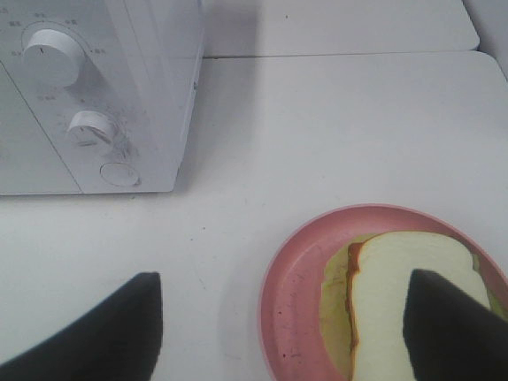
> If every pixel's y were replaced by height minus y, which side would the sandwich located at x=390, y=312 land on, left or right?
right
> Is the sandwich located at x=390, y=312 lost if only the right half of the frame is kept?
no
